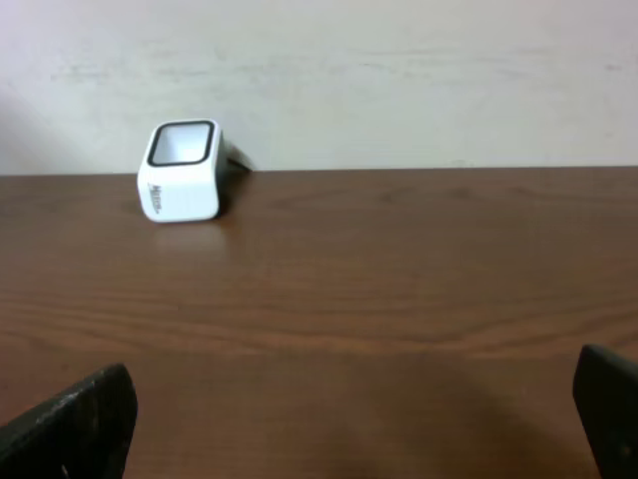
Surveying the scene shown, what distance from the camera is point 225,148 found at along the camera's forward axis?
0.551 m

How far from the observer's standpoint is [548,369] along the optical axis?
0.948 ft

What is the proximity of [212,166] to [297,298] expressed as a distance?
0.194 m

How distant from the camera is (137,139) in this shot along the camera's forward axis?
62.0 centimetres

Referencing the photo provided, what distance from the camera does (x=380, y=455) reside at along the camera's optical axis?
0.249 metres

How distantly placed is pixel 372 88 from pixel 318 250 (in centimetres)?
23.5

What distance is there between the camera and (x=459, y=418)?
0.264 metres

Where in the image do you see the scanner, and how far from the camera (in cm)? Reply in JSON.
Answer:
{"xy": [182, 169], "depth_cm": 47.9}

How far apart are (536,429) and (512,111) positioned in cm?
40.5

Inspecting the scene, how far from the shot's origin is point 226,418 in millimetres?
281

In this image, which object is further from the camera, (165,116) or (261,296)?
(165,116)

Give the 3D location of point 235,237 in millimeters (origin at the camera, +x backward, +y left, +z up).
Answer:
(-474, 89, 2)

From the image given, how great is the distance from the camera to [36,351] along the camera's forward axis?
34.9cm

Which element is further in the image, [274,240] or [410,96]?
[410,96]

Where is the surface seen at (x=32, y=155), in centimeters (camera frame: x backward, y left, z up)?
(-65.9, 42.3, 12.5)

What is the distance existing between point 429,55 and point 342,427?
43.1 cm

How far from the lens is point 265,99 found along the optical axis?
0.565 metres

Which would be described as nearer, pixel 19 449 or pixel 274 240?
pixel 19 449
